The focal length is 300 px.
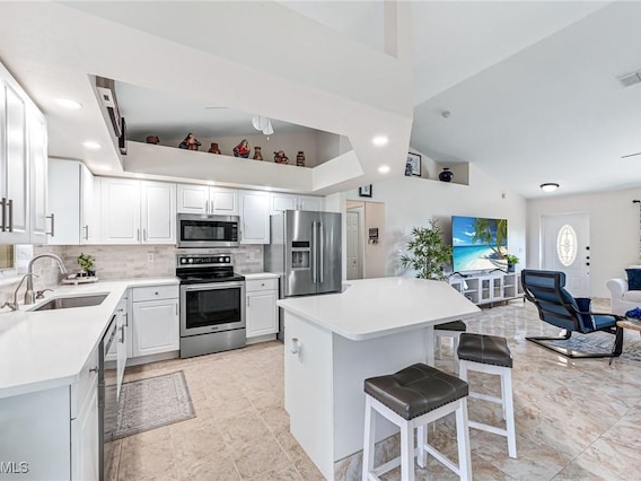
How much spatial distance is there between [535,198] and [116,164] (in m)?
8.95

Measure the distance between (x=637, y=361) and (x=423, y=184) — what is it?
3.78 m

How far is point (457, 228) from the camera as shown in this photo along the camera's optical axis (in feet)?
19.6

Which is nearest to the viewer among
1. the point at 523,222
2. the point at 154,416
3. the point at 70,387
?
the point at 70,387

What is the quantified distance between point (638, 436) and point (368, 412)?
2.12m

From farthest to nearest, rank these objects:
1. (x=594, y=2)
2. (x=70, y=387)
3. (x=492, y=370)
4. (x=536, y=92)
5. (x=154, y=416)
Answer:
1. (x=536, y=92)
2. (x=594, y=2)
3. (x=154, y=416)
4. (x=492, y=370)
5. (x=70, y=387)

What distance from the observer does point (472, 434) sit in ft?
7.24

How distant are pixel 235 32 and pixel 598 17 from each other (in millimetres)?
3678

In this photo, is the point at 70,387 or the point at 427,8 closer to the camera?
the point at 70,387

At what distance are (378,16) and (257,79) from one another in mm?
1582

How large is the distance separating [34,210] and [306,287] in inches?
116

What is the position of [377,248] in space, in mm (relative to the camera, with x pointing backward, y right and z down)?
(-5477, 1022, 154)

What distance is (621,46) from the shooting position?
3.28 m

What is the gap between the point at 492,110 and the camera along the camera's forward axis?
183 inches

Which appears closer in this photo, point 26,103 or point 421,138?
point 26,103

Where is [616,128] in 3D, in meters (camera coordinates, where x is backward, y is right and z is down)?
(-4.56, 4.35, -1.65)

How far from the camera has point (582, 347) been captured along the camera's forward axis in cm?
393

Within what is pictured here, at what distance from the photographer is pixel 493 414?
2.40 metres

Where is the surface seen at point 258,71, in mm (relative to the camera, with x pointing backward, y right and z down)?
(-1443, -300, -816)

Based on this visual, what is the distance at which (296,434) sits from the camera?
6.76ft

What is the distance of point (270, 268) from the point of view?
4.33m

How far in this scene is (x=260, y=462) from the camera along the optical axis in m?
1.87
